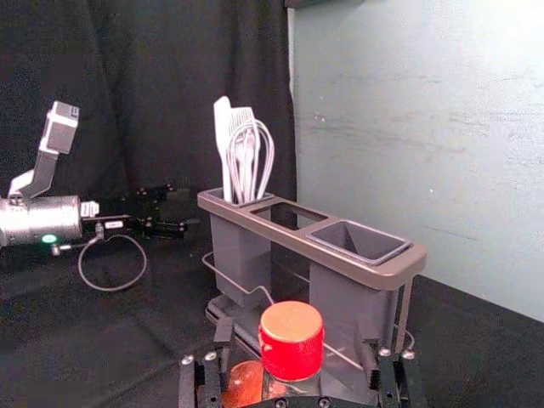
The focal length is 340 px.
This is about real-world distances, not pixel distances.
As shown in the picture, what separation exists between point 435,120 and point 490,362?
1.714 ft

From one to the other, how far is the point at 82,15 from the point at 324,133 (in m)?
0.631

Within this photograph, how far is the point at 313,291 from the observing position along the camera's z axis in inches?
10.74

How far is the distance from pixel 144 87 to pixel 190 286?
21.89 inches

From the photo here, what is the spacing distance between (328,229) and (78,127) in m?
0.702

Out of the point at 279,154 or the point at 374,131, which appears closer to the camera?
the point at 374,131

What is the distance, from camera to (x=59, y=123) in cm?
34.2

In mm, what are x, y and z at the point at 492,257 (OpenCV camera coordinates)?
(467, 111, 702)

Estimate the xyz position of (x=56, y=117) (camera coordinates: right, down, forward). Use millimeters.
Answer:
(-222, -90, 342)

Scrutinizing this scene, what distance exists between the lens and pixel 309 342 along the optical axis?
0.144 m

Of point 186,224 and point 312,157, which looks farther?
point 312,157

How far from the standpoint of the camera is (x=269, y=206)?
0.334m

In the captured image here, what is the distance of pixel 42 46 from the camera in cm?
67.6

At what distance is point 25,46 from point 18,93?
9.3cm

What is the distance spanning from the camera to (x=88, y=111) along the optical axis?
75.3 cm

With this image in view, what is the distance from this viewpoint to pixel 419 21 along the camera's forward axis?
69.1cm

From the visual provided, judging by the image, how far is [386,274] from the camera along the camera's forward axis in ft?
0.684

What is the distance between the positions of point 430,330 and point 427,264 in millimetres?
463

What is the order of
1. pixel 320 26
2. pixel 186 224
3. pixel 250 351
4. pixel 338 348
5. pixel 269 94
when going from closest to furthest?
1. pixel 338 348
2. pixel 250 351
3. pixel 186 224
4. pixel 320 26
5. pixel 269 94

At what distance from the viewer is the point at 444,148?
0.718m

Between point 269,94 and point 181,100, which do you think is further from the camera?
point 269,94

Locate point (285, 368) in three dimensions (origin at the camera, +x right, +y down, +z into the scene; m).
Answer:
(0.006, 0.072, 0.146)

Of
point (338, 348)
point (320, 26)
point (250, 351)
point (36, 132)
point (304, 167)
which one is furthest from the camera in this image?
point (304, 167)
